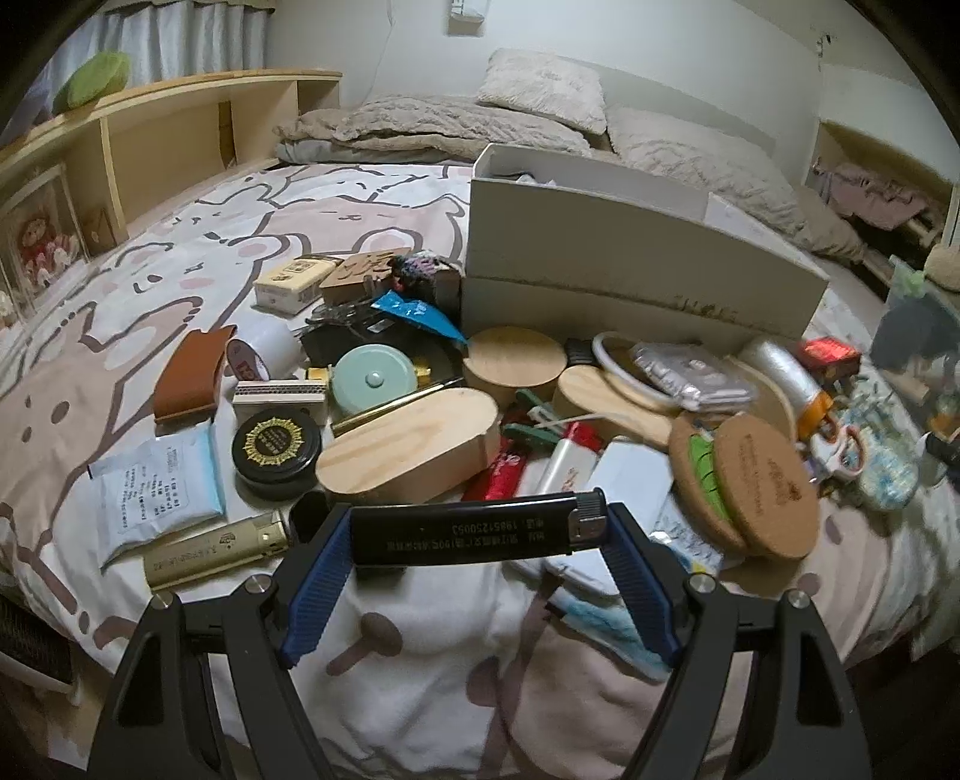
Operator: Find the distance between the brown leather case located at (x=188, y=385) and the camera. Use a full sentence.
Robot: The estimated depth of the brown leather case located at (x=188, y=385) from the camera is 17.9 cm.
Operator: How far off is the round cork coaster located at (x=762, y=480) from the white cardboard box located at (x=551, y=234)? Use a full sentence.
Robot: distance from the white cardboard box located at (x=551, y=234) to the round cork coaster located at (x=762, y=480) is roughly 19.2 cm
